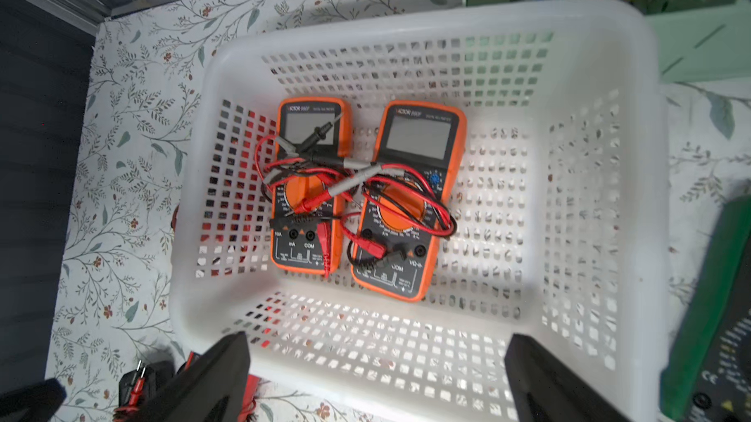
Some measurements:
| the orange multimeter at pixel column 421, row 140 left/right of gripper | Right. |
| the orange multimeter at pixel column 421, row 140 above/below tool axis (wrist cam) | Up: 10 mm. |
| forward distance from fingertips along the gripper's pointing direction to the white perforated plastic basket at pixel column 553, row 266 | 124 mm. |
| the white perforated plastic basket at pixel column 553, row 266 horizontal offset from tool tip | Right: 147 mm. |
